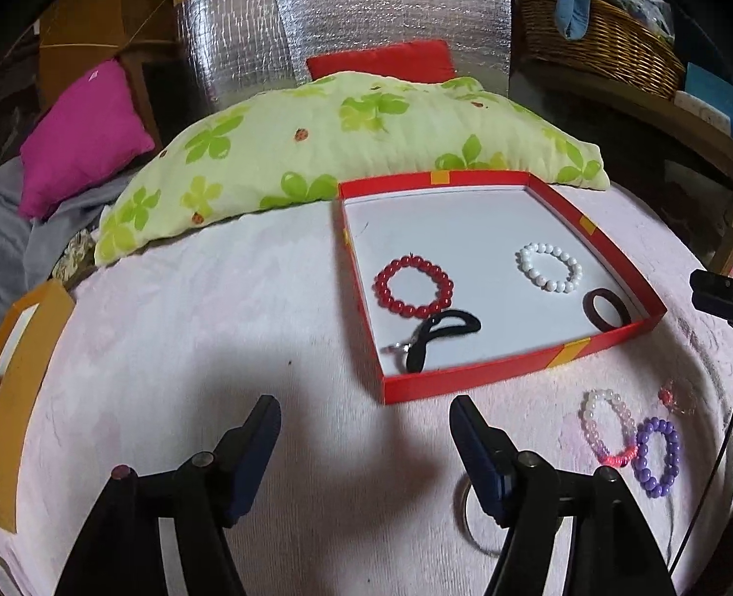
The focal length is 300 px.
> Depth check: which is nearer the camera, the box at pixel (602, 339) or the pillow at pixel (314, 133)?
box
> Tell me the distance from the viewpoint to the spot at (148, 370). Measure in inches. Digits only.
7.8
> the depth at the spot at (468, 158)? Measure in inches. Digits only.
14.3
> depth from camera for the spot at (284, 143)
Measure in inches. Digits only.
13.3
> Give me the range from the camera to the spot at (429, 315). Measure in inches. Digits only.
8.3
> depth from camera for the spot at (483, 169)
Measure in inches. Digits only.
13.8
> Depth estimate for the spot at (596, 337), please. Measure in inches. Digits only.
6.1
